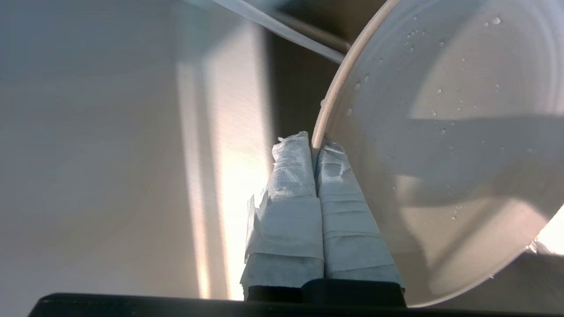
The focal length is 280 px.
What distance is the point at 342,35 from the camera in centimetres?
50.7

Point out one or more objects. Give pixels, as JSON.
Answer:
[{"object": "plate", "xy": [440, 154]}]
